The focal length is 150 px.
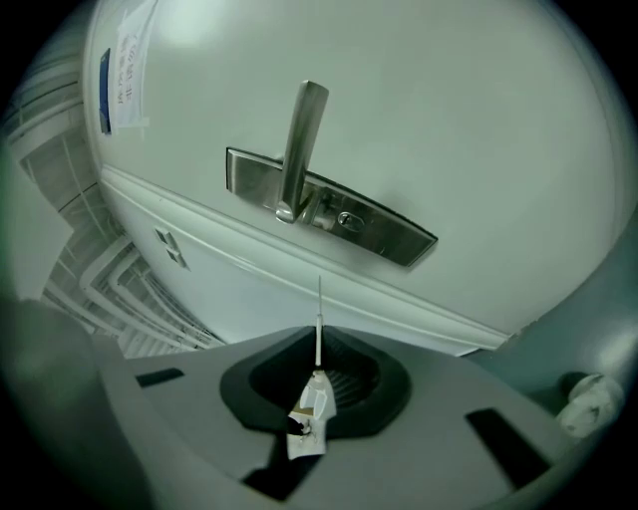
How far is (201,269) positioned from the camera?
457 millimetres

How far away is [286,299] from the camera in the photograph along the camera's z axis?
0.417 m

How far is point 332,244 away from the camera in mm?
242

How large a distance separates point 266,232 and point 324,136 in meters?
0.181

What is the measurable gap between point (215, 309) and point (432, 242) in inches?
43.40

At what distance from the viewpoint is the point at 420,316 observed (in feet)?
1.031

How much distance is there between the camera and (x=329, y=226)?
0.679ft

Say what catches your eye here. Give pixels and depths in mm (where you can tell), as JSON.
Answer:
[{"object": "key", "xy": [319, 318]}, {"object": "lever handle", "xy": [300, 150], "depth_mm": 104}]

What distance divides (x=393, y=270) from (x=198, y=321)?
2.683 m

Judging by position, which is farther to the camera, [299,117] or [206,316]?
[206,316]

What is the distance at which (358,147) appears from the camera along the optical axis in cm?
14.0

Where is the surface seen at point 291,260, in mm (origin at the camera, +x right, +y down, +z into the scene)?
(-55, 13, 284)

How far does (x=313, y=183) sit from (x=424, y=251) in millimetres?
184

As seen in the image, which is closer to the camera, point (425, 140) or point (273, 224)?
point (425, 140)

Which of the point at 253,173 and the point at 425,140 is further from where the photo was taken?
the point at 253,173

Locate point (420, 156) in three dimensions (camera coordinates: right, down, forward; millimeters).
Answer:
(107, -104, 128)

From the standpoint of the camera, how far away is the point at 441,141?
110mm

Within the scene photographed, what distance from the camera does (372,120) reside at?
0.385 ft
